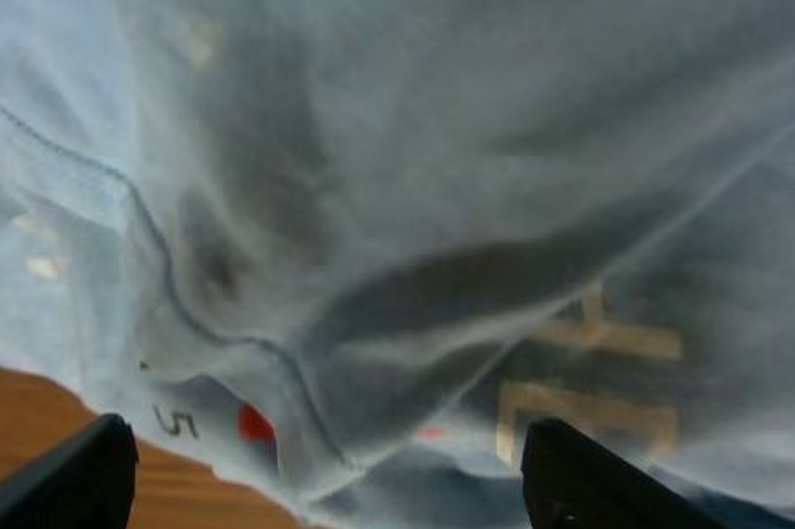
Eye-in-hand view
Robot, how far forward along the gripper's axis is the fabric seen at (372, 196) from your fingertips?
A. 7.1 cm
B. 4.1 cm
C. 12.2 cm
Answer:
B
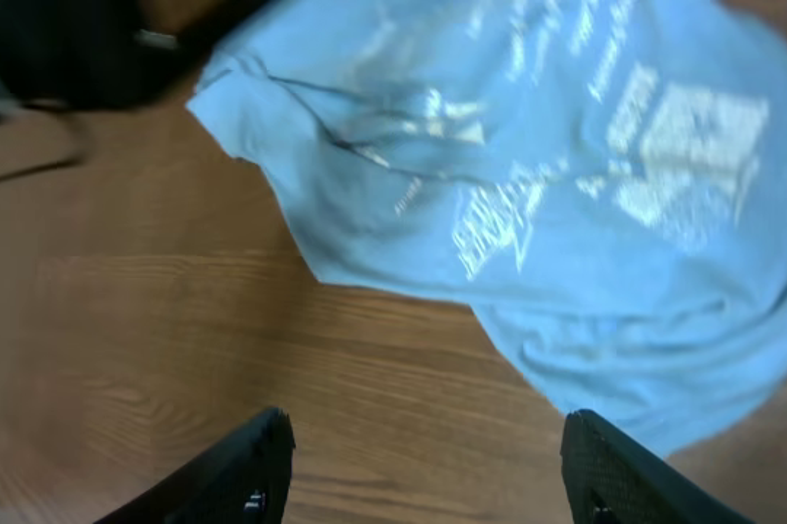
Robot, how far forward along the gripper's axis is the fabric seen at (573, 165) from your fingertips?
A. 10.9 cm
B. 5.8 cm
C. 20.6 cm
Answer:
C
